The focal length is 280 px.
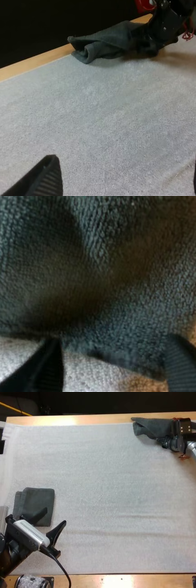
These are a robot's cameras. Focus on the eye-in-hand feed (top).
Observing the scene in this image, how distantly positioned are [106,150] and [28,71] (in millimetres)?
308

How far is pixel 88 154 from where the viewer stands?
0.503 meters

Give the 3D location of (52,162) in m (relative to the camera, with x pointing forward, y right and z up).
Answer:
(0.097, -0.016, -0.022)

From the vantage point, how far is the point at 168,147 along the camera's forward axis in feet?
1.668

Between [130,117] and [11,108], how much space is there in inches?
9.82

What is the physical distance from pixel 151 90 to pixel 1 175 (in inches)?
13.90

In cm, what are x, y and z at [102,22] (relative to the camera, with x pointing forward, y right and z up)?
(88.7, 1.5, 23.9)

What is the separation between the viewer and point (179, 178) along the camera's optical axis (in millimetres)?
460

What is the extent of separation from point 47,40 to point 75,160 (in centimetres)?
42.5

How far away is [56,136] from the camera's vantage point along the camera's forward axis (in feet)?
1.764

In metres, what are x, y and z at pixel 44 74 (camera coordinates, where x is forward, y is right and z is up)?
(0.682, -0.130, 0.058)

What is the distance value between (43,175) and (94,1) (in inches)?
33.03

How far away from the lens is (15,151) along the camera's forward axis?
1.690 ft

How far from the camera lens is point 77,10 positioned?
2.750 feet

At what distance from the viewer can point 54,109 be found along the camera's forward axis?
59.1 cm

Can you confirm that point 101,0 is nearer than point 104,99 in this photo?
No

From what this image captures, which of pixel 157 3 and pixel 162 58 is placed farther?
pixel 162 58

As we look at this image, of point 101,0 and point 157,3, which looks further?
point 101,0

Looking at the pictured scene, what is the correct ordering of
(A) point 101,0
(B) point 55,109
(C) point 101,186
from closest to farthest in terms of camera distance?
1. (C) point 101,186
2. (B) point 55,109
3. (A) point 101,0

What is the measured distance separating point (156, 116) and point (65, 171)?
217 mm

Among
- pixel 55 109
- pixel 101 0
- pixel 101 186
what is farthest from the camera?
pixel 101 0

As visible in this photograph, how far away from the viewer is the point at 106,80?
2.161ft

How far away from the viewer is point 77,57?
2.372ft
